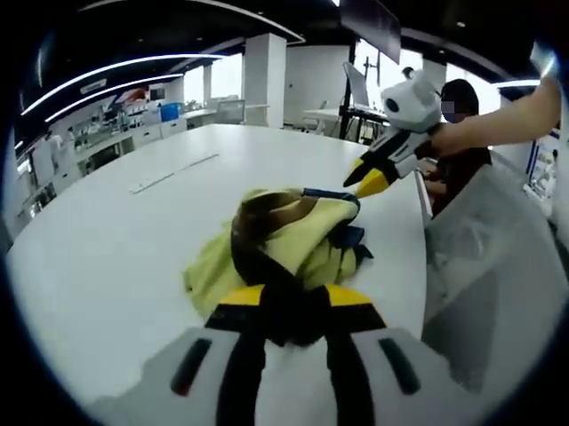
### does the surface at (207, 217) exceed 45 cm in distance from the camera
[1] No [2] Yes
1

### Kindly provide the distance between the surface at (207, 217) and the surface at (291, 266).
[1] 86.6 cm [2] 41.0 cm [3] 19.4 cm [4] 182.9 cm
3

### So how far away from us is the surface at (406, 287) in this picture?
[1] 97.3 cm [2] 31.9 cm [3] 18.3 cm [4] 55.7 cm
3

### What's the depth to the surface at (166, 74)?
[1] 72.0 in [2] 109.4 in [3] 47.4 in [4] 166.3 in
4

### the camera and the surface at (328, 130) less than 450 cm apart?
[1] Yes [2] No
1

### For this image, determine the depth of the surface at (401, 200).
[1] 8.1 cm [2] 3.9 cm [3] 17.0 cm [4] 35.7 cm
4

